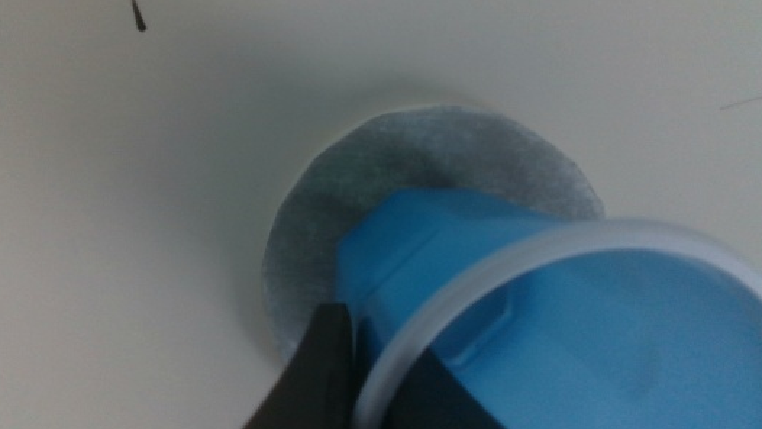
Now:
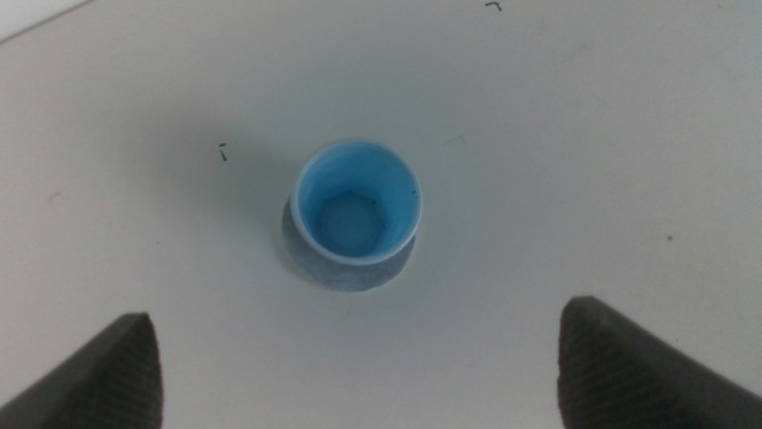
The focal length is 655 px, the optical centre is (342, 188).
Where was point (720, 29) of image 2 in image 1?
out of view
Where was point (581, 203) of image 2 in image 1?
out of view
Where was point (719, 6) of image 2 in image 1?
out of view
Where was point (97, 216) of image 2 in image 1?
out of view
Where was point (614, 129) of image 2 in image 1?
out of view
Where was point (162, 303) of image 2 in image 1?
out of view
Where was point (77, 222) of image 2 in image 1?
out of view
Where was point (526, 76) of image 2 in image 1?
out of view
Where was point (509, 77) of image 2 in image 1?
out of view
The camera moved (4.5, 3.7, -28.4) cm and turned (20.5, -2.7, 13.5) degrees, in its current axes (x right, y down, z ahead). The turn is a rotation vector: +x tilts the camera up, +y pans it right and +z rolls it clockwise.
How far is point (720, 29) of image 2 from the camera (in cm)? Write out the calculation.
Match in image 1: out of view, so can't triangulate
Estimated depth ≈ 51.0 cm
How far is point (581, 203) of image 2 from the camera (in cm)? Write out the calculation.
Match in image 1: out of view, so can't triangulate
Estimated depth ≈ 46.5 cm
